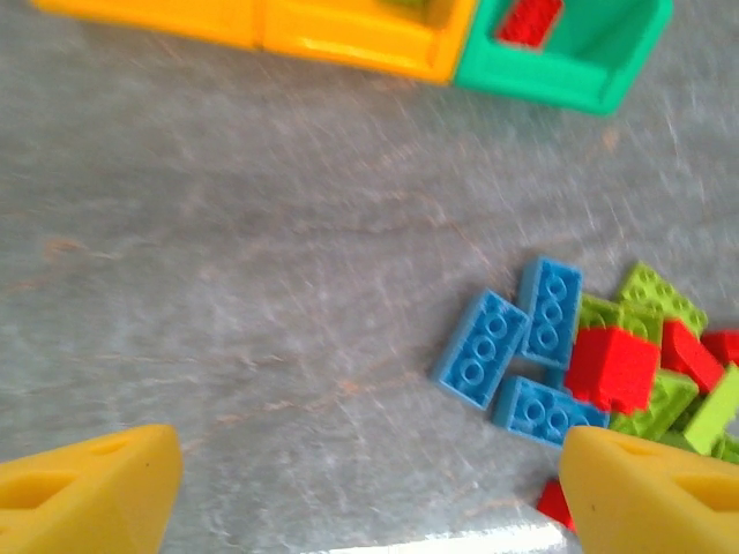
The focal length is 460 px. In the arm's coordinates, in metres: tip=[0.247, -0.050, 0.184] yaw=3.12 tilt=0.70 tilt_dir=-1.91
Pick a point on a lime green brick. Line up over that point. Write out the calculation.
Lime green brick: pixel (644, 289)
Going straight down, the gripper lands at: (296, 399)
Error right in the picture ≈ 0.236 m
Error up in the picture ≈ 0.070 m
Picture right, in the arm's axes = (cos(yaw), sin(yaw)) = (cos(3.12), sin(3.12)) = (-1.000, 0.022)
Picture up, in the arm's axes = (-sin(yaw), cos(yaw)) = (-0.022, -1.000)
Move = error right · picture right + error up · picture up = 0.236 · (-1.000, 0.022) + 0.070 · (-0.022, -1.000) = (-0.238, -0.065) m
Target = tip + move = (0.247, -0.050) + (-0.238, -0.065) = (0.009, -0.115) m
Distance to move = √((-0.238)² + (-0.065)²) = 0.247 m
Already lined up (within 0.02 m)? 0.247 ≥ 0.02, so no
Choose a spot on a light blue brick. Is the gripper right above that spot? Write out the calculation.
Light blue brick: pixel (550, 289)
Going straight down, the gripper lands at: (296, 399)
Error right in the picture ≈ 0.160 m
Error up in the picture ≈ 0.067 m
Picture right, in the arm's axes = (cos(yaw), sin(yaw)) = (cos(3.12), sin(3.12)) = (-1.000, 0.022)
Picture up, in the arm's axes = (-sin(yaw), cos(yaw)) = (-0.022, -1.000)
Move = error right · picture right + error up · picture up = 0.160 · (-1.000, 0.022) + 0.067 · (-0.022, -1.000) = (-0.161, -0.063) m
Target = tip + move = (0.247, -0.050) + (-0.161, -0.063) = (0.086, -0.113) m
Distance to move = √((-0.161)² + (-0.063)²) = 0.173 m
Lined up (within 0.02 m)? 0.173 ≥ 0.02, so no
